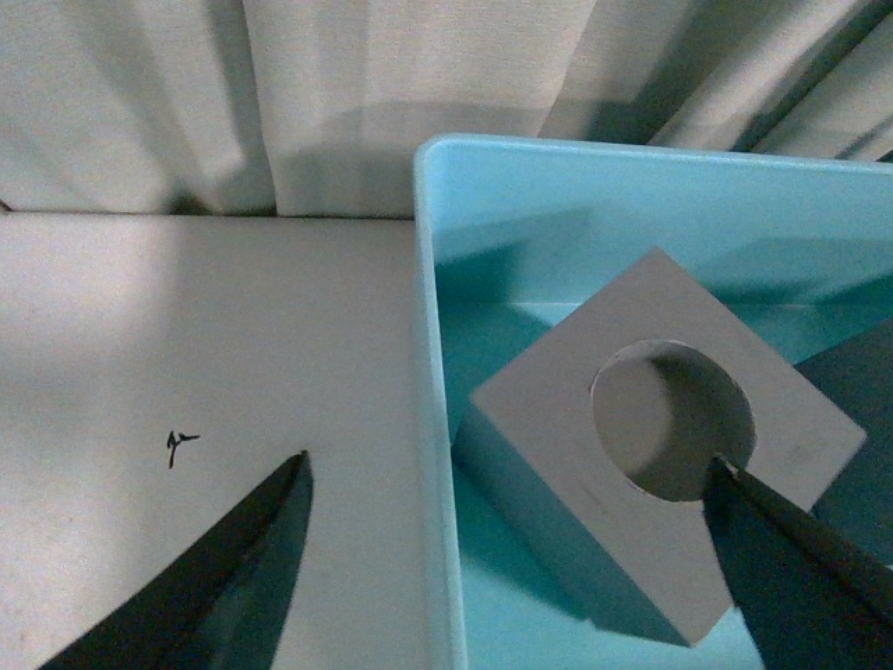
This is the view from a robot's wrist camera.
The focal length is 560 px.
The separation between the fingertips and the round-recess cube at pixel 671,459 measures 9.3 centimeters.
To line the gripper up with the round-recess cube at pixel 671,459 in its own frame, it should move 6.1 centimeters right and 4.7 centimeters down.
